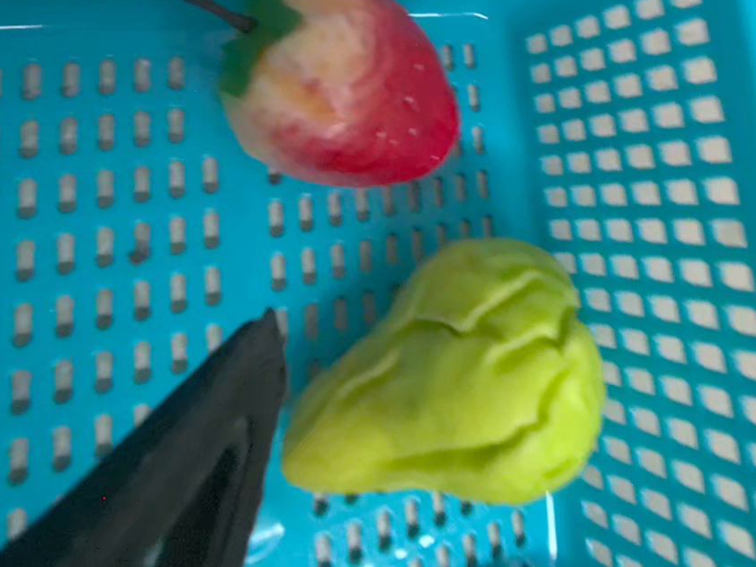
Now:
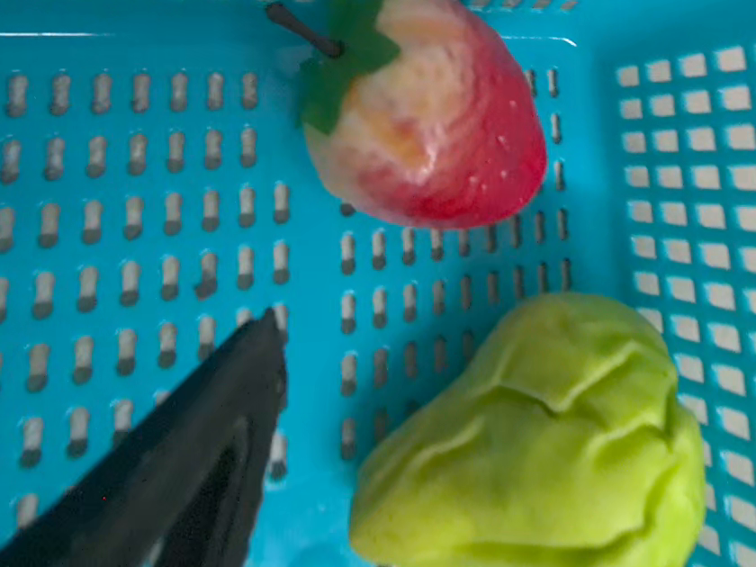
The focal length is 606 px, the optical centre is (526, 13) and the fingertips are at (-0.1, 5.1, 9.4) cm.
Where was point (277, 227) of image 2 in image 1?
[207, 197]
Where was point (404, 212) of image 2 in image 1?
[318, 167]
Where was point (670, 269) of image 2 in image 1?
[579, 213]
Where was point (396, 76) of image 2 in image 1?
[301, 42]
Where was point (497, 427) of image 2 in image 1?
[411, 354]
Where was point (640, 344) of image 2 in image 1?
[540, 272]
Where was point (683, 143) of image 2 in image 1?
[583, 98]
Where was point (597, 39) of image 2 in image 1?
[507, 12]
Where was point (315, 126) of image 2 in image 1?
[229, 92]
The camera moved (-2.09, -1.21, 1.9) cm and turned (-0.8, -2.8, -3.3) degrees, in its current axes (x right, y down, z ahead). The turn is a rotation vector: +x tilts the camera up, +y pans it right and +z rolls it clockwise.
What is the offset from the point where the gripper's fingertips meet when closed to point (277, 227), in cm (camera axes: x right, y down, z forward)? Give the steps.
Same point in image 1: (207, 197)
Lens distortion: small
Corrected for the turn = (207, 197) rotated by (0.8, 2.8, 3.3) degrees = (236, 166)
Shift in y = 166 - 227 = -61 px
Pixels from centre = 166 - 13 = 153 px
Depth = (focal length × move down - pixels from centre × move ahead) / shift = (606 × (-1.21) - 153 × 1.9) / (-61) = (-733.26 - 290.7) / (-61) = -1023.96 / (-61) = 16.8 cm
Right of the camera ≈ -6.9 cm
Down from the camera ≈ 5.5 cm
Offset = (right, down, depth) - fingertips = (-6.9, 5.5, 16.8) - (-0.1, 5.1, 9.4) = (-6.8, 0.4, 7.4) cm
Between the fingers? no
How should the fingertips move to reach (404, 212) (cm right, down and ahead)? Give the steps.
Same point in image 1: (318, 167)
Lens distortion: small
Corrected for the turn = (318, 167) rotated by (0.8, 2.8, 3.3) degrees = (343, 145)
Shift in y = 145 - 212 = -67 px
Pixels from centre = 145 - 13 = 132 px
Depth = (focal length × move down - pixels from centre × move ahead) / shift = (606 × (-1.21) - 132 × 1.9) / (-67) = (-733.26 - 250.8) / (-67) = -984.06 / (-67) = 14.7 cm
Right of the camera ≈ -3.0 cm
Down from the camera ≈ 4.5 cm
Offset = (right, down, depth) - fingertips = (-3.0, 4.5, 14.7) - (-0.1, 5.1, 9.4) = (-2.9, -0.6, 5.3) cm
Between the fingers? no
